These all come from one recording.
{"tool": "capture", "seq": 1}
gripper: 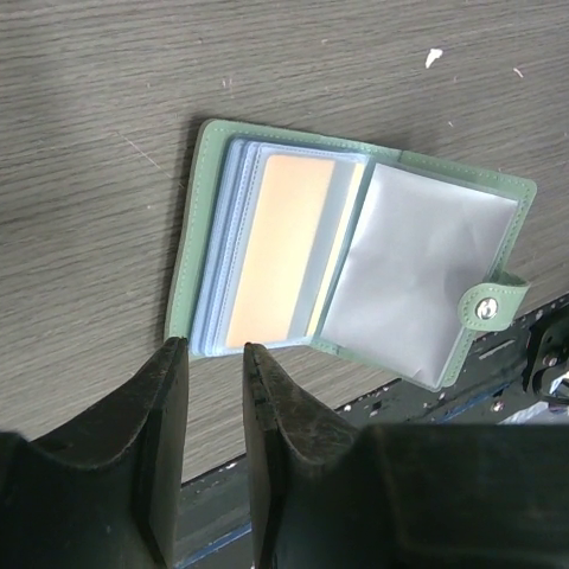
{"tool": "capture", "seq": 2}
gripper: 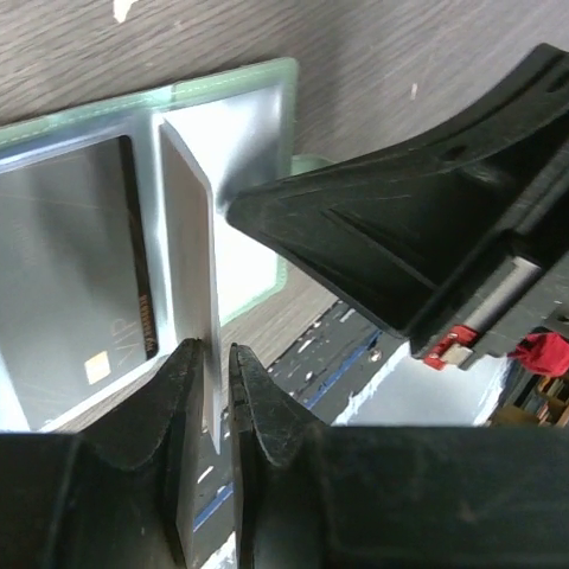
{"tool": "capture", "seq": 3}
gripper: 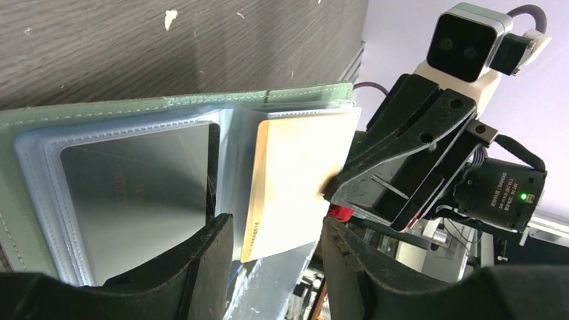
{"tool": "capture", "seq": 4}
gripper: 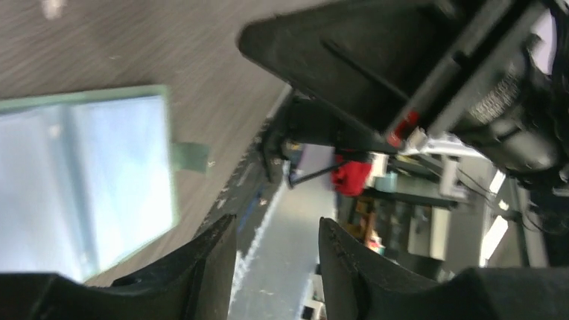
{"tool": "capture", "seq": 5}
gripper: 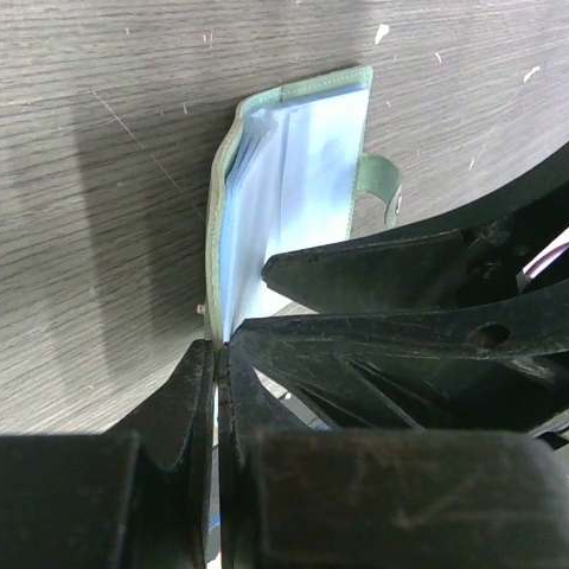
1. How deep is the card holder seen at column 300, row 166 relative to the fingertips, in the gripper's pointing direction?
~9.1 centimeters.
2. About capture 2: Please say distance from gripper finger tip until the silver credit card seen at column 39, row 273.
~5.8 centimeters.
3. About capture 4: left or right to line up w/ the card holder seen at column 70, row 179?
Left.
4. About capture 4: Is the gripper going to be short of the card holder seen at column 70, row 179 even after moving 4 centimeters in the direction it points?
No.
